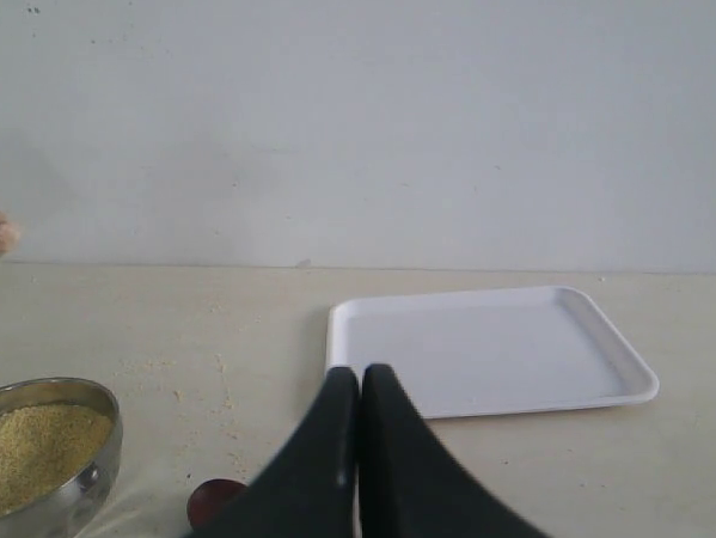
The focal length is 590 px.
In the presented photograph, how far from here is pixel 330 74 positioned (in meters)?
0.63

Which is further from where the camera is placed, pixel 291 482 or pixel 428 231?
pixel 428 231

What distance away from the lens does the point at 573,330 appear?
560 mm

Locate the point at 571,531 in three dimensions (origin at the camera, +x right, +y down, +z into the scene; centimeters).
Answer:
(12.8, 15.7, 36.0)

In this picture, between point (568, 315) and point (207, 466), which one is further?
point (568, 315)

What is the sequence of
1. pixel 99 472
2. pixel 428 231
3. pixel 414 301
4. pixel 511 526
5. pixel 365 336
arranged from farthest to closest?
pixel 428 231
pixel 414 301
pixel 365 336
pixel 99 472
pixel 511 526

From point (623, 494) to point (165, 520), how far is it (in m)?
0.29

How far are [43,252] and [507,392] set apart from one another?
2.114ft

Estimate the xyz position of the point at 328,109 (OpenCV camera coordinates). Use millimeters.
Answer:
(-33, -175, 643)

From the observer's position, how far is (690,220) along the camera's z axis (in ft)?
2.05

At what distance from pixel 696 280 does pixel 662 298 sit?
0.201ft

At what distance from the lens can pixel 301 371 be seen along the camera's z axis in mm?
530

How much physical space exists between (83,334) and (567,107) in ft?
1.80

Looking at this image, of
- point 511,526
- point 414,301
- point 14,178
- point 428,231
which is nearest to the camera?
point 511,526

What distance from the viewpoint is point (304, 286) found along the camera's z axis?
2.256 ft

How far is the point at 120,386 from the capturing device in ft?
1.74

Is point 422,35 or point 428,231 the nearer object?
point 422,35

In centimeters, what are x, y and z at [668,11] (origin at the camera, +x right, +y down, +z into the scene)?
(28.7, -23.8, 54.0)

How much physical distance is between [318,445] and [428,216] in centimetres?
60.5

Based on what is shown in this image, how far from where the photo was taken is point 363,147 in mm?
655

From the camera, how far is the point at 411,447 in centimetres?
8.6

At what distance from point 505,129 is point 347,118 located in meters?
0.17

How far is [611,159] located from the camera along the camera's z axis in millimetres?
611
